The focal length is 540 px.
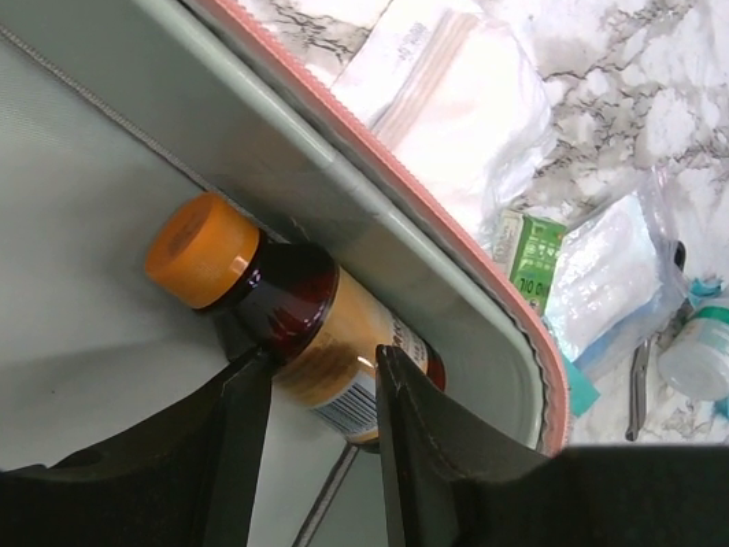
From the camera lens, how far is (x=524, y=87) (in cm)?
22.1

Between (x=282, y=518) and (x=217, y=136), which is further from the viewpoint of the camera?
(x=282, y=518)

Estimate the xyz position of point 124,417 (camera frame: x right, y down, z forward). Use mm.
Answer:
(-76, 46, 166)

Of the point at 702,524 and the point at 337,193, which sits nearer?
the point at 702,524

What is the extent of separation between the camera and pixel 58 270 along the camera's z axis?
0.150 m

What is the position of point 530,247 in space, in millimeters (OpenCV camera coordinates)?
(76, -12, 249)

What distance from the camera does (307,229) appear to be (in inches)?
5.81

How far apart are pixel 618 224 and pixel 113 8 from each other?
0.282 m

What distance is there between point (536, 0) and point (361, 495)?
0.241 metres

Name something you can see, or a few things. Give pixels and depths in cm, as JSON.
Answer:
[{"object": "medicine kit", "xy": [28, 229], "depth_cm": 14.4}]

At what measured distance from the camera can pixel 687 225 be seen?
39.4 cm

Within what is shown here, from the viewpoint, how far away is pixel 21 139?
141mm

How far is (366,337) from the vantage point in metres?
0.155

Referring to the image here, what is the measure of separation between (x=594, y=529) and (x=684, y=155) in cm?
41.2

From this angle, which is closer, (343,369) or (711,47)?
(343,369)

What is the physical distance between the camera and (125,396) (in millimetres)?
165

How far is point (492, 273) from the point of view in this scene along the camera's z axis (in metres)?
0.131
